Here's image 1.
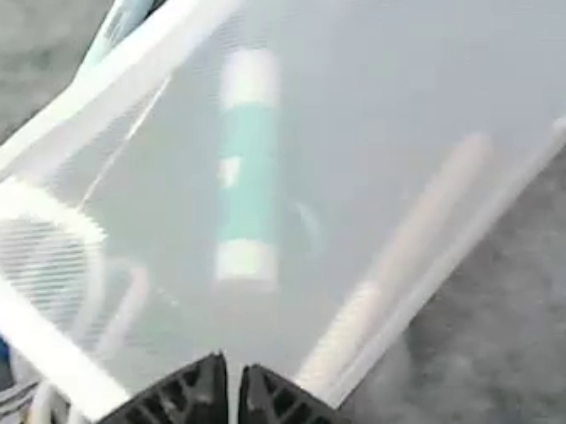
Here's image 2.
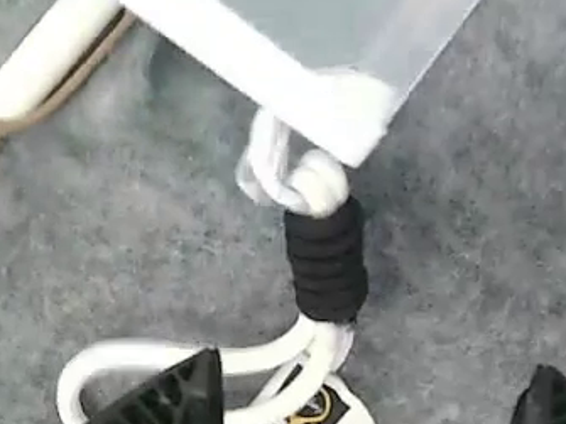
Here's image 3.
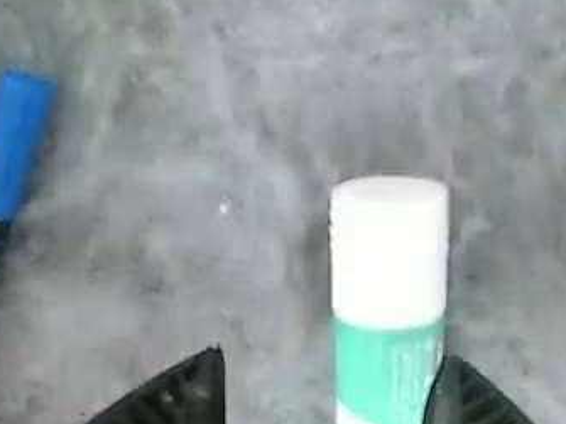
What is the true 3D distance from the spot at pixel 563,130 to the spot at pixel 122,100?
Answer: 80 millimetres
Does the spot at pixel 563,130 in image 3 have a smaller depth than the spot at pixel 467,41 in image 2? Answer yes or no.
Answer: Yes
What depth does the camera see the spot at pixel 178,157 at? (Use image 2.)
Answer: 175 millimetres
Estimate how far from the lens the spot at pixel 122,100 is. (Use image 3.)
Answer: 143 millimetres
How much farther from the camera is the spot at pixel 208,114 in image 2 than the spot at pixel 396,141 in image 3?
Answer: 34 millimetres
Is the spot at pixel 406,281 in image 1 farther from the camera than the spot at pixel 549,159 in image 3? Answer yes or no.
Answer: Yes
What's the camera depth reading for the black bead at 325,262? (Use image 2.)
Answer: 157 millimetres
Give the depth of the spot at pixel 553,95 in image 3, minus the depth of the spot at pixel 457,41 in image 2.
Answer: -36 millimetres
